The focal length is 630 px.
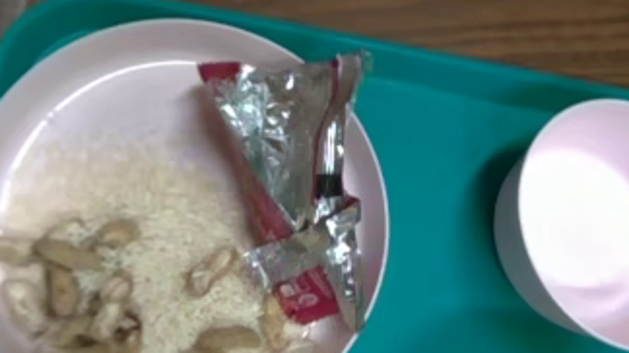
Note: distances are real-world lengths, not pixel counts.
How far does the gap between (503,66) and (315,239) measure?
6.25 inches

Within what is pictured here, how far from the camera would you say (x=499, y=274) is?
12.70 inches

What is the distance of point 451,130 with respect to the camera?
339 millimetres

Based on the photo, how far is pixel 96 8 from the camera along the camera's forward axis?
0.992 ft

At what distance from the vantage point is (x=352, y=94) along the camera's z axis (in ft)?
0.834

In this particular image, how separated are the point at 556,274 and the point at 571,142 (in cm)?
6.8

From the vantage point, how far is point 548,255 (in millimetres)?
327

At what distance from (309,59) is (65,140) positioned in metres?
0.127

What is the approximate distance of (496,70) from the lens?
0.340m

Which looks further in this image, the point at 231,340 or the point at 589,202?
the point at 589,202

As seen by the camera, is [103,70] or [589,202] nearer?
[103,70]

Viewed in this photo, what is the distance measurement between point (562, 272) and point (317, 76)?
0.164 meters

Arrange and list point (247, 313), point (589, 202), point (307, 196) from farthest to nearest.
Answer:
point (589, 202), point (247, 313), point (307, 196)

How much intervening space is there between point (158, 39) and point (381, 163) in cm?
12.6

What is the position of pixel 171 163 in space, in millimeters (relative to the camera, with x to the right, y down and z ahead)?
(-67, -6, 295)

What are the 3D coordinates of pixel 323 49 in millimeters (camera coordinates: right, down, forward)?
(4, -66, 326)

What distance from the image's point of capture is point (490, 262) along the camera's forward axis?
32.4 centimetres

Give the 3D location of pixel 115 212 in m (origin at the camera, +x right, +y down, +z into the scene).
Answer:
(-0.087, 0.016, 0.276)

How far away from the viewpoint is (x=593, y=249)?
33.4 centimetres

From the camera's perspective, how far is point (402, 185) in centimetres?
32.4

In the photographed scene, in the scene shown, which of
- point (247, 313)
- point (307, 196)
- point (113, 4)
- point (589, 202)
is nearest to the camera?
point (307, 196)

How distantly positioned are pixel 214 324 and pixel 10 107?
0.130 metres

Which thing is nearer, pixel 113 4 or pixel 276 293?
pixel 276 293
